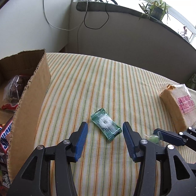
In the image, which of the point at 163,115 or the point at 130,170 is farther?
the point at 163,115

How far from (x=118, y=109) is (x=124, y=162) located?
0.267 feet

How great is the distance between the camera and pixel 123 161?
0.10 metres

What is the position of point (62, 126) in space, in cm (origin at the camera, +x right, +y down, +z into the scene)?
(-4.9, 3.8, 11.6)

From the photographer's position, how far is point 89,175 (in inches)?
3.21

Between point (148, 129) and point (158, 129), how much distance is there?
1.7 cm

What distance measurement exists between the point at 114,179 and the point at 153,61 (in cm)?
69.0

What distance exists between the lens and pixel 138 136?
0.270 ft

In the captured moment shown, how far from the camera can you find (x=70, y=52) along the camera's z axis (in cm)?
58.7

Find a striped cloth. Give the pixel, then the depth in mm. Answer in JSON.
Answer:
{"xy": [107, 84], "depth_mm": 172}

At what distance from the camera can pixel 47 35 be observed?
0.29 m

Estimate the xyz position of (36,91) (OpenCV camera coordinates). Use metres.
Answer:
(-0.078, -0.009, 0.097)

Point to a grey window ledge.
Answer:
[137,13]

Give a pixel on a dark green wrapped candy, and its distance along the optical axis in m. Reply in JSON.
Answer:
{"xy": [105, 124], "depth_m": 0.122}

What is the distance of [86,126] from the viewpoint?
11.2cm

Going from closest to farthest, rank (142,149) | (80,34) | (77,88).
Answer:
(142,149), (77,88), (80,34)

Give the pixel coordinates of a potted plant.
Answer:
(156, 9)

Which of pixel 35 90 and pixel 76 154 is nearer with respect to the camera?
pixel 76 154

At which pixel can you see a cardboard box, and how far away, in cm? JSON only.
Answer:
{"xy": [30, 96], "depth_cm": 8.3}

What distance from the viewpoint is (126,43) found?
1.595ft

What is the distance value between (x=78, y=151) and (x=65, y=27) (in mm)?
599

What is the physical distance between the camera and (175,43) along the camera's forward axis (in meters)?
0.38
